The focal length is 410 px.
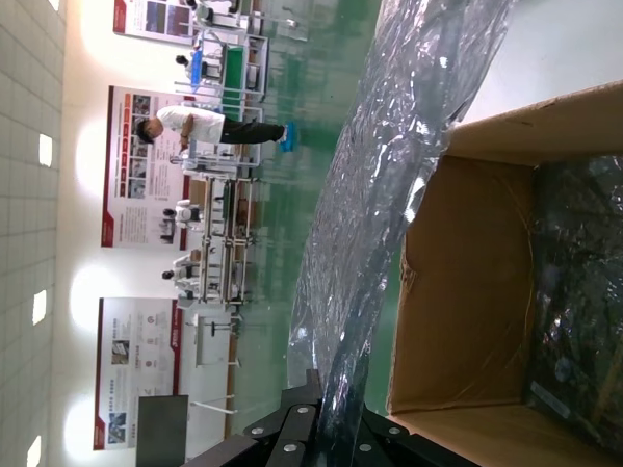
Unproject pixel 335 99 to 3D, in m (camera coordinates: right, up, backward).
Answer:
(0.181, 1.021, -3.107)

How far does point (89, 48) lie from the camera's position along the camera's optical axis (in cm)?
575.7

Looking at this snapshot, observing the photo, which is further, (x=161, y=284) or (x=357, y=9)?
(x=161, y=284)

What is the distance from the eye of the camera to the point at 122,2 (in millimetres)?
5750

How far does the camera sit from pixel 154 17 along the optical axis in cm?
583.3

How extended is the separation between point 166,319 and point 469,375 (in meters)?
6.329

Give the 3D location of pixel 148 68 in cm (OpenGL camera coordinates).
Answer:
(-239.9, 242.9, -590.4)

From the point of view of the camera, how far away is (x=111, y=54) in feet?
19.066

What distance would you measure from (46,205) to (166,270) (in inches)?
73.93

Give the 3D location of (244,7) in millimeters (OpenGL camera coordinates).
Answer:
(-728, 2467, -4414)

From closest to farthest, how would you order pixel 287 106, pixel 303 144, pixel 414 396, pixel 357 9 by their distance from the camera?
pixel 414 396 → pixel 357 9 → pixel 303 144 → pixel 287 106

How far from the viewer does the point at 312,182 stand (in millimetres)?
3539

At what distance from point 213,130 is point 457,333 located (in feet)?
12.306

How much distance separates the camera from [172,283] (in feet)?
20.481

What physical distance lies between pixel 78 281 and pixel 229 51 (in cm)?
401.7

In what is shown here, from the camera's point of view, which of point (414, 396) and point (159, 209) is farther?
point (159, 209)

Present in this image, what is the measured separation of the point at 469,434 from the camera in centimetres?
32.9

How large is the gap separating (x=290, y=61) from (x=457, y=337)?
464.7cm

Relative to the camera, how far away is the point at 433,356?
14.31 inches

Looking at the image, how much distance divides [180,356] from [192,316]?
643mm

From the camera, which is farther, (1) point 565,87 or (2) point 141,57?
(2) point 141,57

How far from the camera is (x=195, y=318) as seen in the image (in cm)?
616.2

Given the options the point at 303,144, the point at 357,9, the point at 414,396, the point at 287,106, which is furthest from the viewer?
the point at 287,106
